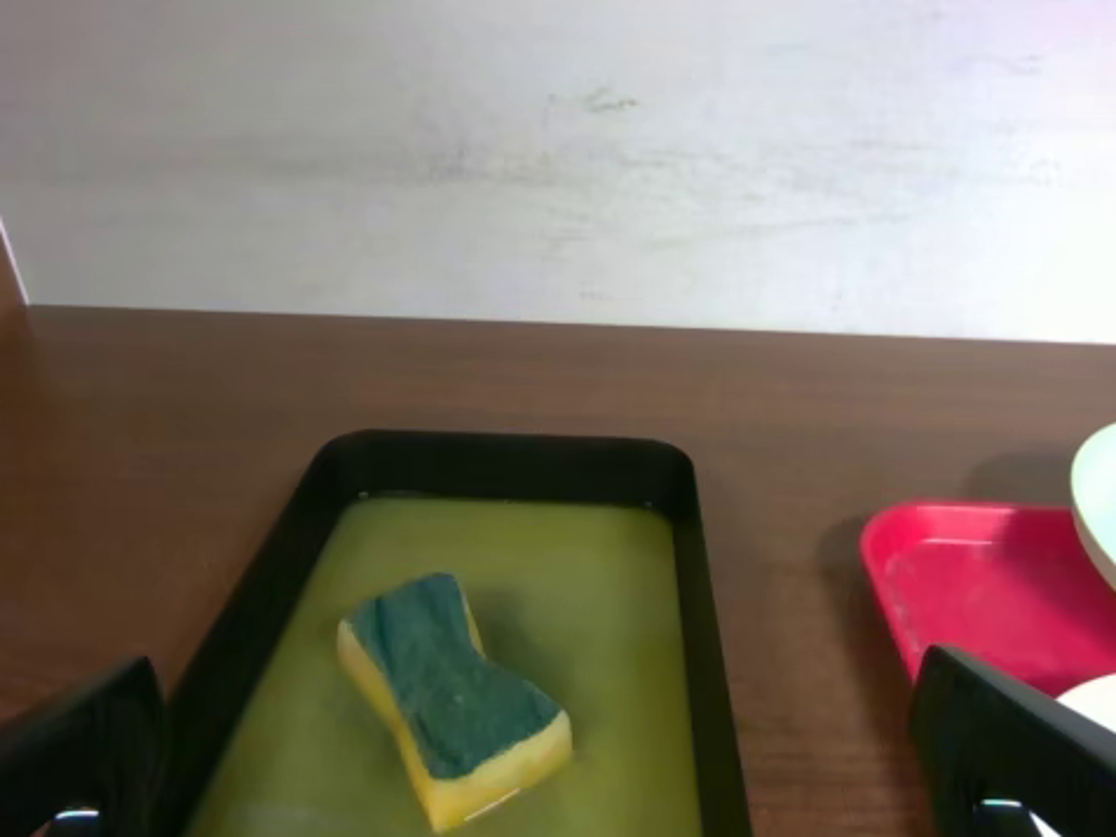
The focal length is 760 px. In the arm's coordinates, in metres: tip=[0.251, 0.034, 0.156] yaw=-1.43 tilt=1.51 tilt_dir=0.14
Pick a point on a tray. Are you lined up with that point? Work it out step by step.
Tray: pixel (992, 587)
Where the gripper would land if lowered straight down: below the image
Gap right in the image ≈ 0.208 m
Gap up in the image ≈ 0.200 m
Image right, in the arm's axes = (cos(yaw), sin(yaw)) = (cos(-1.43), sin(-1.43)) = (0.140, -0.990)
Image up, in the arm's axes = (-sin(yaw), cos(yaw)) = (0.990, 0.140)
Move = gap right · image right + gap up · image up = 0.208 · (0.140, -0.990) + 0.200 · (0.990, 0.140) = (0.227, -0.178) m
Target = tip + move = (0.251, 0.034) + (0.227, -0.178) = (0.478, -0.144) m
Distance to move = √(0.227² + (-0.178)²) = 0.288 m
Lined up (within 0.02 m)? 0.288 ≥ 0.02, so no
